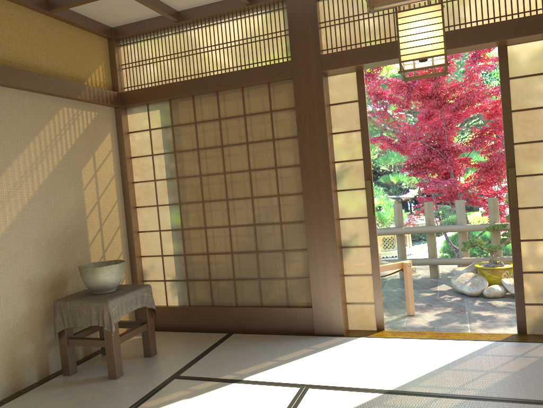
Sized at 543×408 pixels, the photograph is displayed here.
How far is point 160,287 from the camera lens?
4709 millimetres

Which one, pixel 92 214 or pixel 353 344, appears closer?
pixel 353 344

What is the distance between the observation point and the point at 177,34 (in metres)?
4.45

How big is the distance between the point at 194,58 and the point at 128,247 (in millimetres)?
1953

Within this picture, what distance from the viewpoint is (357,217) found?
4.09m

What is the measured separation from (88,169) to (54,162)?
0.39 m

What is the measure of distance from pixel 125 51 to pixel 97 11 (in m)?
0.54

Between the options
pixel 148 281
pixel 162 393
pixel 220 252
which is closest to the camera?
pixel 162 393

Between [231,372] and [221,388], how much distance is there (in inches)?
10.4

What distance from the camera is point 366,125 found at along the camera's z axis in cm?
400

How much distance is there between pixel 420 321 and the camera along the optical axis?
4525 mm

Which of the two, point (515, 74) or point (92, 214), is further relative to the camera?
point (92, 214)

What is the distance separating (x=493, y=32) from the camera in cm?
345

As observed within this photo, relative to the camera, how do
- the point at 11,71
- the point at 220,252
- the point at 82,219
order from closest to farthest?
the point at 11,71
the point at 82,219
the point at 220,252

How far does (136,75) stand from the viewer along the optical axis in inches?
183

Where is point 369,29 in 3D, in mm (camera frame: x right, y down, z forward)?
(802, -1421, 3835)

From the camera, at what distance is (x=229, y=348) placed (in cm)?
392

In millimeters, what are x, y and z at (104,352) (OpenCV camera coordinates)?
(-1431, 1271, 4034)

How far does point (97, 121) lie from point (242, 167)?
1.44 metres

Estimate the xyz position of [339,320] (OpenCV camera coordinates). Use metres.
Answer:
(0.57, 0.98, 3.99)

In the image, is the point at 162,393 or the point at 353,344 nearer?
the point at 162,393

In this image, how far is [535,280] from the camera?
3.64m

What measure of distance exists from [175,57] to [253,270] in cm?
214
